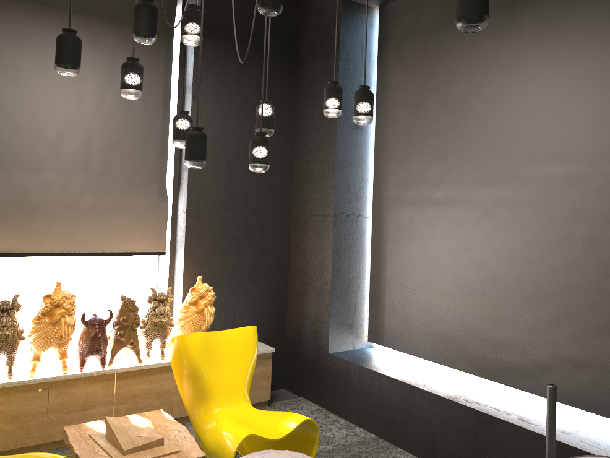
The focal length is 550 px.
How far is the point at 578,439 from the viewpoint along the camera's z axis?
3218 millimetres

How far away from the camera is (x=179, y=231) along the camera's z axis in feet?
16.2

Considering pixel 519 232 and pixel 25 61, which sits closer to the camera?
pixel 519 232

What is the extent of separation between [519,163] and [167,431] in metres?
2.97

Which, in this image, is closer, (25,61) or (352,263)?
(25,61)

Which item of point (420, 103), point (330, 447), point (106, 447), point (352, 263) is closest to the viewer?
point (106, 447)

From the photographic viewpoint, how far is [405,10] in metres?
4.77

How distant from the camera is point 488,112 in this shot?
4060mm

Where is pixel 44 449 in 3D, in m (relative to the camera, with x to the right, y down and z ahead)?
(-1.81, 1.52, 3.91)

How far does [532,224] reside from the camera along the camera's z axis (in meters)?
3.77

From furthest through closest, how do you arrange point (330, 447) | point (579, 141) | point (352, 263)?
point (352, 263), point (330, 447), point (579, 141)

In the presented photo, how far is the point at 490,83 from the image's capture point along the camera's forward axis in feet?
13.3

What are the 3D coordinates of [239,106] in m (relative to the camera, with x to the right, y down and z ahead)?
(-0.61, -1.15, 5.05)

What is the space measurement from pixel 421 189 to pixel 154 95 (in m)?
2.49

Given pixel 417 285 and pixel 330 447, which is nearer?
pixel 330 447

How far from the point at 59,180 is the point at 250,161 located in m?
2.08

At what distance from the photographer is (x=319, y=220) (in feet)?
16.6

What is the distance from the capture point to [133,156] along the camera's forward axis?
4733 millimetres

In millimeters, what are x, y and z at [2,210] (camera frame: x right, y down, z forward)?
(-2307, -145, 4163)

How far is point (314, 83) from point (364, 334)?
7.89ft

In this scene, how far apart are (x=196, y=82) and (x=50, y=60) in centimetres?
118

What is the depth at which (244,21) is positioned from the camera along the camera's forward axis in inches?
198

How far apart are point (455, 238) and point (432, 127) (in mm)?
944
